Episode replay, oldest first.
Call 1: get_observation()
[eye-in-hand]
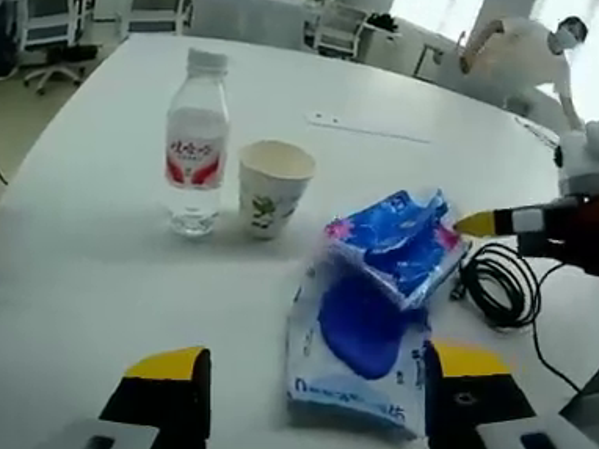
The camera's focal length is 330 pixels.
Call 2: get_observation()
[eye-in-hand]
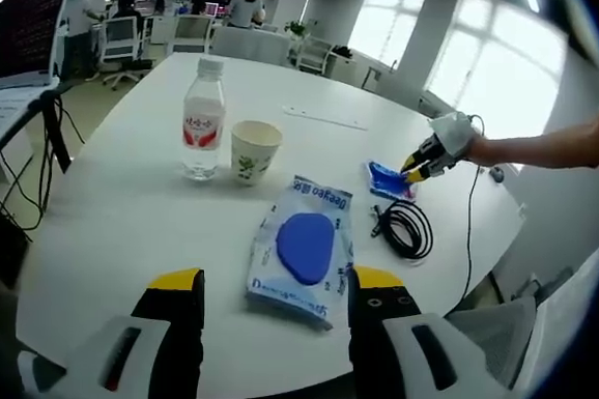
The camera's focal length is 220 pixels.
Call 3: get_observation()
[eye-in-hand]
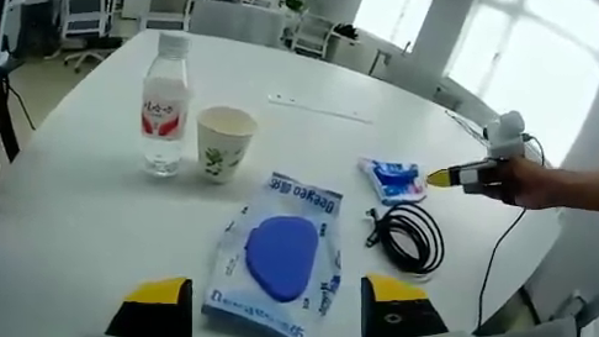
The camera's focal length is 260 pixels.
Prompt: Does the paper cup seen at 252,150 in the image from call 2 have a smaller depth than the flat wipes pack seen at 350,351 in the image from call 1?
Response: nope

